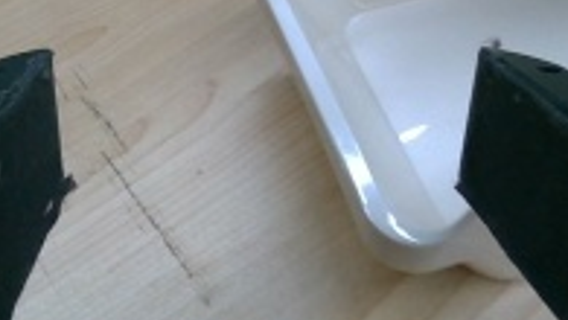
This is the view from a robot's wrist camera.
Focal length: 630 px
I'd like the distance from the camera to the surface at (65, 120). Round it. 0.25 m.
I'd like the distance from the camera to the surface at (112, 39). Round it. 0.28 m.
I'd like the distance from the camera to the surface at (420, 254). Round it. 0.16 m.
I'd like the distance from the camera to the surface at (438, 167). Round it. 0.24 m.
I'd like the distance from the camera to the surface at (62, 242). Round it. 0.22 m.
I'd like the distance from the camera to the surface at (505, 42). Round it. 0.27 m.
